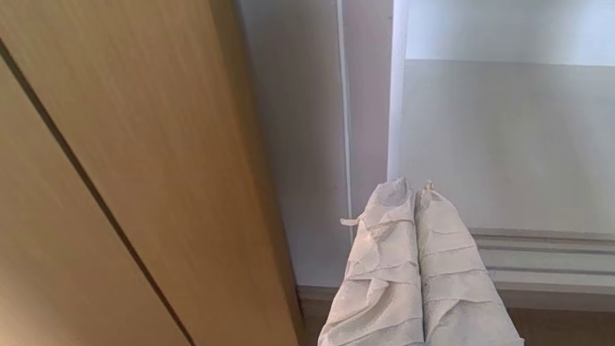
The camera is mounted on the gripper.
What distance separates pixel (250,246) from pixel (264,102)?
(a) 26 centimeters
(b) 48 centimeters
(c) 15 centimeters
(d) 87 centimeters
c

depth from camera for pixel (250,246)
(a) 183 centimeters
(b) 98 centimeters
(c) 52 centimeters
c

Tell me how far into the scene pixel (264,102) sits, measured from the camera.
(a) 52 centimeters
(b) 113 centimeters
a

Does the gap between the lens and pixel (105,236) exceed 110 centimeters?
(a) Yes
(b) No
b

which is nearer, pixel (499,233) or pixel (252,240)
(a) pixel (499,233)
(b) pixel (252,240)
b

Taking depth into account, what's the distance between pixel (431,134) and pixel (252,240)?
(a) 29 centimeters
(b) 55 centimeters
b

